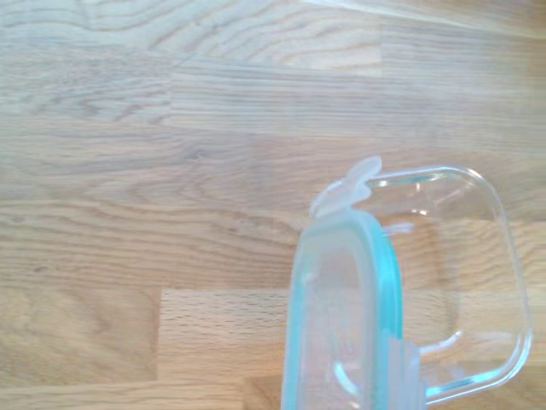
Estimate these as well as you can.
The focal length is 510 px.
Input: How far does the camera sit from point (525, 377)?
A: 1 inch
B: 7 inches
C: 14 inches
D: 3 inches
Output: C
Input: Can you tell how much farther the camera is from the food container near (465, 273) than from point (153, 247)?
A: 11 inches
B: 5 inches
C: 2 inches
Output: C
Input: Which has more distance from the camera: point (90, 67) or point (526, 154)?
A: point (90, 67)
B: point (526, 154)
Output: B
Input: Report the depth value at point (470, 152).
A: 7 inches
B: 15 inches
C: 10 inches
D: 5 inches
Output: B
Input: Can you tell if point (527, 166) is closer to the camera than point (147, 377)?
A: Yes
B: No
Output: B
